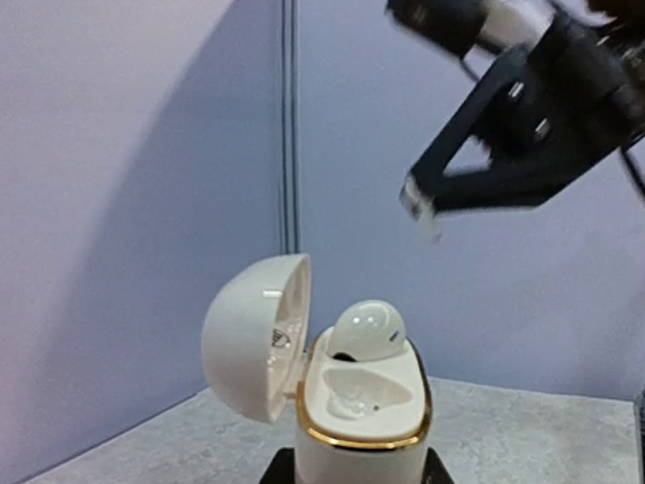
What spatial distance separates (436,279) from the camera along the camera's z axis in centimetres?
88.3

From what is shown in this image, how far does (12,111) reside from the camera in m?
0.507

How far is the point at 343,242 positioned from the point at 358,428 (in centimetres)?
91.1

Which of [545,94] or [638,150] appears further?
[638,150]

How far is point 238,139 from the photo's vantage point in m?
0.886

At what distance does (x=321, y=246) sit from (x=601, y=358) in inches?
23.47

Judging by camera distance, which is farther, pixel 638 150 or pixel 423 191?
pixel 638 150

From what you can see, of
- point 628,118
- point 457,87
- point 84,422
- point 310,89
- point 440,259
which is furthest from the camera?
point 310,89

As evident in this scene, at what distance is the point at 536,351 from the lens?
0.795m

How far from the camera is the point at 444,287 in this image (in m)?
0.875

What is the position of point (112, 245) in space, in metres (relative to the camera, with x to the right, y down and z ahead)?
(-0.309, 0.007, 0.664)

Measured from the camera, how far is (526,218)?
774 millimetres

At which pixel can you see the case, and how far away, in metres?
(361, 454), 0.067 metres

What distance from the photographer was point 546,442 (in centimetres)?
59.4

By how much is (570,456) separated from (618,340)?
268mm

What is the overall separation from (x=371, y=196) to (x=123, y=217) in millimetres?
468

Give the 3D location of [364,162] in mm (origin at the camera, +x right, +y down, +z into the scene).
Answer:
(81, -155, 924)

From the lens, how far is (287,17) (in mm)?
950
